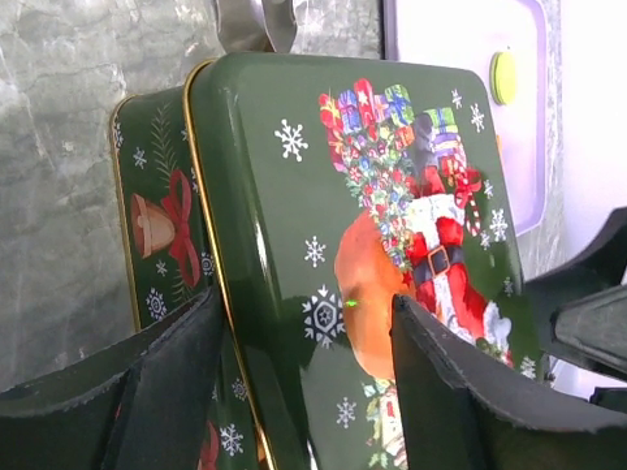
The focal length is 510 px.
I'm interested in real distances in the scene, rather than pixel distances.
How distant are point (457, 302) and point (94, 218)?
0.142m

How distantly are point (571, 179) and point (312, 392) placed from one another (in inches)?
26.76

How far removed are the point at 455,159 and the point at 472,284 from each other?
0.055 m

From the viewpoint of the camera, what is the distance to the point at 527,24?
0.493 m

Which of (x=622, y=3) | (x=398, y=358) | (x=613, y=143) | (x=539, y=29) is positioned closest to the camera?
(x=398, y=358)

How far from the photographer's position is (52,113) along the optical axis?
158 millimetres

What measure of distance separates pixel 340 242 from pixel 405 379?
0.051 m

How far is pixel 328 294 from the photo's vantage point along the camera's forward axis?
6.02 inches

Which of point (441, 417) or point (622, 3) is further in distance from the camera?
point (622, 3)

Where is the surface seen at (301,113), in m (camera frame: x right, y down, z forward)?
(-0.004, -0.036, 0.154)

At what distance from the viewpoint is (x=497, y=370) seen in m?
0.089

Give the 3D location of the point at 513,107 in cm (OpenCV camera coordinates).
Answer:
(18.7, -11.9, 47.2)

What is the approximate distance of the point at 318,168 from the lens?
0.513 feet

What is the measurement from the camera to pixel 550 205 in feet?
1.998

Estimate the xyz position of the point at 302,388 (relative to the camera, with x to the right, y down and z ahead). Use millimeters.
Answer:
(-3, 43, 142)

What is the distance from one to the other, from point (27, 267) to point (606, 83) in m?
0.708

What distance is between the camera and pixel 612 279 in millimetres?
286

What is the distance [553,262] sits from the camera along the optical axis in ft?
2.078

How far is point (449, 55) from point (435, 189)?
0.201 meters

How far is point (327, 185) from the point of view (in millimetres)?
158

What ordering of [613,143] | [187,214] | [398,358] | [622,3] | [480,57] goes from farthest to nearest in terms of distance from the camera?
[613,143] → [622,3] → [480,57] → [187,214] → [398,358]

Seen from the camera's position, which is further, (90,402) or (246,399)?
(246,399)

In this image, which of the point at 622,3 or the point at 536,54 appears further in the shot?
the point at 622,3
